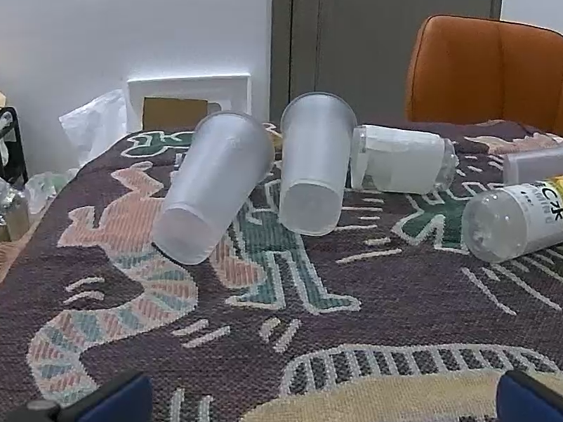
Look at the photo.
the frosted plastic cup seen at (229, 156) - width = 6.2 cm
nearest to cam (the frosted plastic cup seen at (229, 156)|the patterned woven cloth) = the patterned woven cloth
